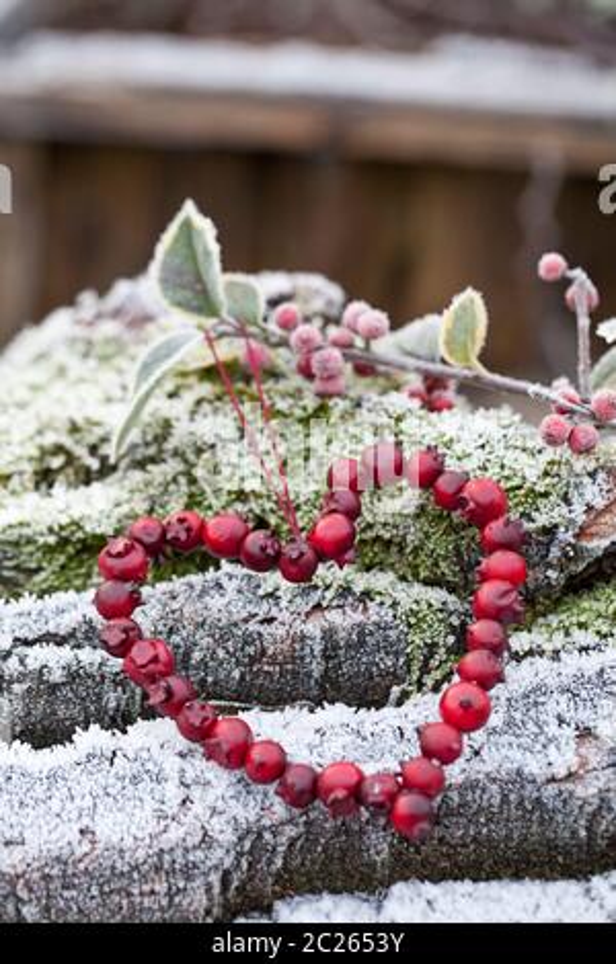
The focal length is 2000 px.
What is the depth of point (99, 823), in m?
0.456
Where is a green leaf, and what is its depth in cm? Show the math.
Position in the image: (152, 378)
Edge pixels: (111, 458), (183, 329)
Size in pixels = sqrt((183 - 111)^2 + (458 - 329)^2) = 148 px
Real size ≈ 4.0 cm
Distance from the camera = focal length * real size / size in pixels = 2000 * 4.0 / 148 = 54.1 cm
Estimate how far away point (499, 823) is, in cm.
46.6
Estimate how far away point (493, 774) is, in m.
0.467
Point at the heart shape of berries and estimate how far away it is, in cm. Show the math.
Position in the image: (300, 565)
Edge pixels: (103, 643), (522, 614)
Size in pixels = sqrt((522 - 103)^2 + (643 - 614)^2) = 420 px
Real size ≈ 10.2 cm
Distance from the camera = focal length * real size / size in pixels = 2000 * 10.2 / 420 = 48.6 cm
